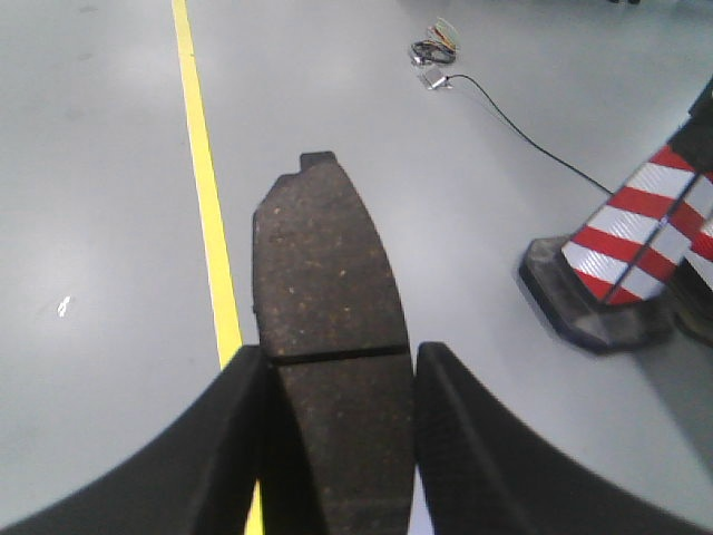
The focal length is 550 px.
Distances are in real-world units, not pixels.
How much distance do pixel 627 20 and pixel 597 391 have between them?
8.206 ft

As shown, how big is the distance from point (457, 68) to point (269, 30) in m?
0.822

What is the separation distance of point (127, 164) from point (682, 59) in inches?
108.19

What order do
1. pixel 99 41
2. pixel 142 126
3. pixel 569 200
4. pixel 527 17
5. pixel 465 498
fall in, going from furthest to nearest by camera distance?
1. pixel 527 17
2. pixel 99 41
3. pixel 569 200
4. pixel 142 126
5. pixel 465 498

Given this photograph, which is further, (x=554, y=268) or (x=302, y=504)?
(x=554, y=268)

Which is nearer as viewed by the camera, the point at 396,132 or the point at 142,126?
the point at 142,126

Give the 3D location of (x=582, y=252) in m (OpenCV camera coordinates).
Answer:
(0.656, 0.026, 1.497)

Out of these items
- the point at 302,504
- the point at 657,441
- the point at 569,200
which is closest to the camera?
the point at 302,504

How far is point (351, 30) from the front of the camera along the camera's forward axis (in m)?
2.454

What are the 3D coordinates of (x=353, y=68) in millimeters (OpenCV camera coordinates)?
(52, -711, 2237)

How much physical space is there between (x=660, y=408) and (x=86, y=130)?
177.2 centimetres

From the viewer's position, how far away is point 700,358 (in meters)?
1.502

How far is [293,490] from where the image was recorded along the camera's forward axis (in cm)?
11.5

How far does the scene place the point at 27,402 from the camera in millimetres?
1108

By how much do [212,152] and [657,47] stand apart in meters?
2.461

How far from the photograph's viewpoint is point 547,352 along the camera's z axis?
1428 millimetres

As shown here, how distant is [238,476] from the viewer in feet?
0.303

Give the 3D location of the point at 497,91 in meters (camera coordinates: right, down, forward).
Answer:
(0.653, -0.632, 2.298)

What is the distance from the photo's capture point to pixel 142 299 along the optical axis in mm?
1317

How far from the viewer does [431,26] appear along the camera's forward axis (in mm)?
2561

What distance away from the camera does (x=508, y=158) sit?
200.4 centimetres

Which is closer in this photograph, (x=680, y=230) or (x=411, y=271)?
(x=680, y=230)

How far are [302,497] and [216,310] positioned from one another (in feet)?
4.145
